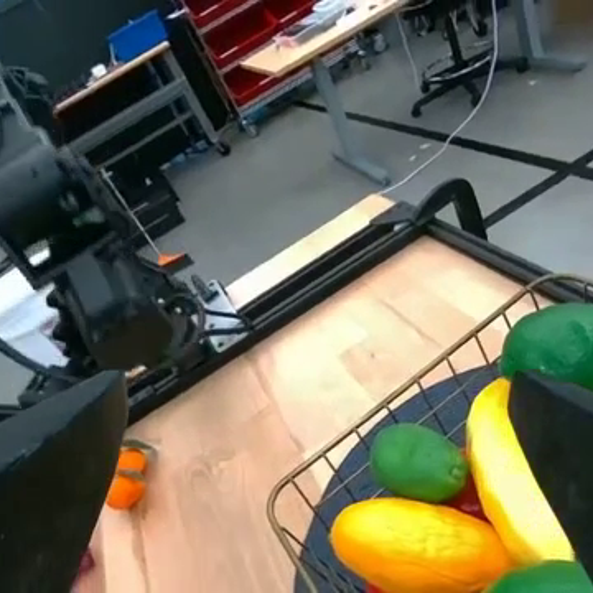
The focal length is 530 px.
- Determine whether the green fruit @ x=419, y=466 is wider than 1.1 inches. Format: JSON
- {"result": true}
- Compute the depth of the green fruit @ x=419, y=466 in camera coordinates. Report lengths in inches. Format: JSON
- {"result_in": 13}
